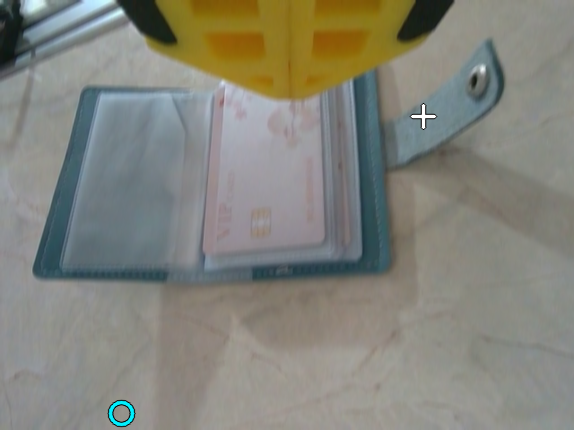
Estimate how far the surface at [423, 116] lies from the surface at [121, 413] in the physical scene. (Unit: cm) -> 18.3
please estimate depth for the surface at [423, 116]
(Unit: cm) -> 13.3
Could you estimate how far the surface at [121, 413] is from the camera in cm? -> 15.9
